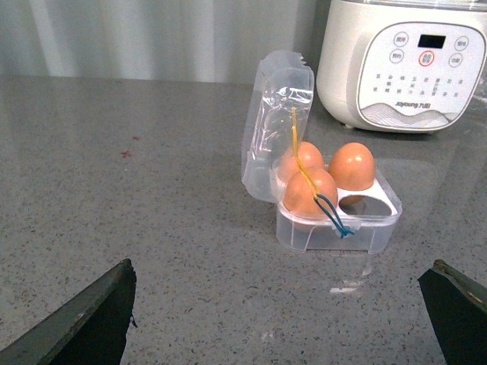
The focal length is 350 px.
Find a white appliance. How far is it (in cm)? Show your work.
Pixel: (404, 47)
Edge pixels: (320, 57), (485, 57)
Size in the image = 485 − 320 = 165 px
Physical size ≈ 20.9 cm
Depth = focal length × physical size ÷ size in the image = 350 × 20.9 ÷ 165 = 44.3 cm
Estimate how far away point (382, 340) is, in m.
0.216
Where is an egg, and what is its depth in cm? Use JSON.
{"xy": [298, 202], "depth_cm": 26.2}
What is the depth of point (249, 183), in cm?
26.7
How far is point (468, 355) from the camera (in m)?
0.083
